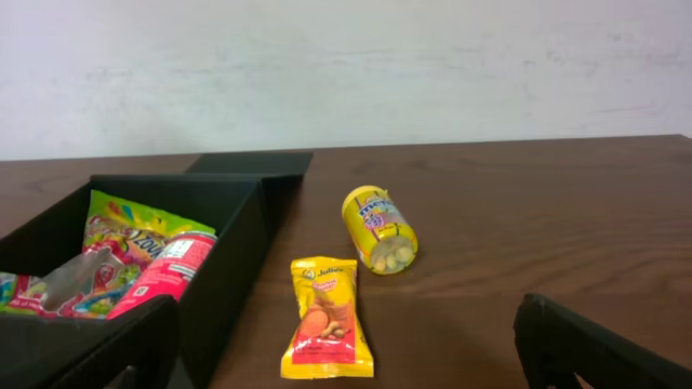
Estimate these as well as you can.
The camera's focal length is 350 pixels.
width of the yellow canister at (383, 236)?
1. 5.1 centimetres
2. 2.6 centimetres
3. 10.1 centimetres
1
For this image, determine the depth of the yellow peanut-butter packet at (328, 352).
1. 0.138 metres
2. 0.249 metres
2
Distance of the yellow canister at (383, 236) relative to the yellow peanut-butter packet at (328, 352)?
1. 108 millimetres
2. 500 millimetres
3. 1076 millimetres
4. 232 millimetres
1
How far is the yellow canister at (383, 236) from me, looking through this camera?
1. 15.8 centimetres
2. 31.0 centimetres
2
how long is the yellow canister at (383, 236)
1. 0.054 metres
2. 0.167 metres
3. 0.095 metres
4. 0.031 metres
3
